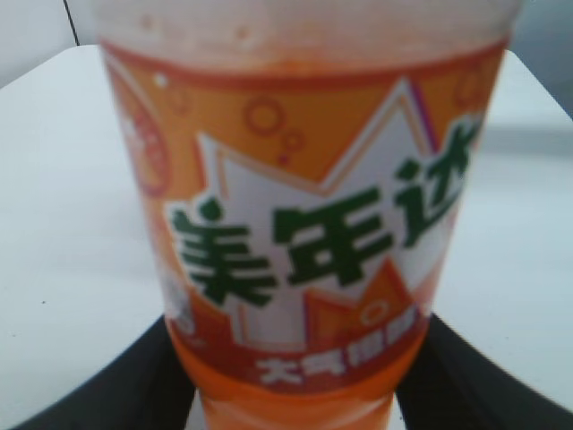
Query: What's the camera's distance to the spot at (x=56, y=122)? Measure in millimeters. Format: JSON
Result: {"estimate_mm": 427}
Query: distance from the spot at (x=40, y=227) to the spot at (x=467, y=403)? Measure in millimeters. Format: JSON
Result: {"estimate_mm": 294}
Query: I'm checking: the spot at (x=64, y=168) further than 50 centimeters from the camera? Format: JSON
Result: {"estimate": false}
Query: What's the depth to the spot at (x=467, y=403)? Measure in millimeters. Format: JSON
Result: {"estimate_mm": 75}
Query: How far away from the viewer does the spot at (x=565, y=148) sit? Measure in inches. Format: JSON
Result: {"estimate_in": 14.1}
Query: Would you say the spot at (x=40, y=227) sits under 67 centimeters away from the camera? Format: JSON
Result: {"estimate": true}
